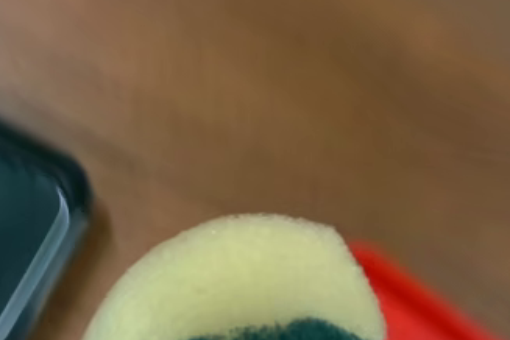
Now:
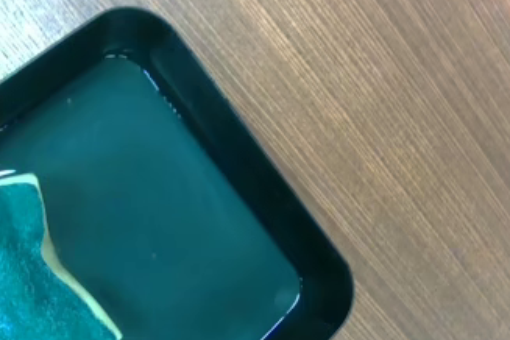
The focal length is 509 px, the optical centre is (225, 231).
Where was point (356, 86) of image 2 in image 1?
out of view
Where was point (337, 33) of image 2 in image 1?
out of view
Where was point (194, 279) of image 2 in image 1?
out of view
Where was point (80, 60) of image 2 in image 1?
out of view
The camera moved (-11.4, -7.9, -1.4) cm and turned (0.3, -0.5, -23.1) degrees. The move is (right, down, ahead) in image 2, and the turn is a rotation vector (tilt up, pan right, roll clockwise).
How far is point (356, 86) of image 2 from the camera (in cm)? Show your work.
Match in image 1: out of view, so can't triangulate
Depth ≈ 31.8 cm
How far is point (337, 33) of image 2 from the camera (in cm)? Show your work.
Match in image 1: out of view, so can't triangulate
Depth ≈ 31.5 cm
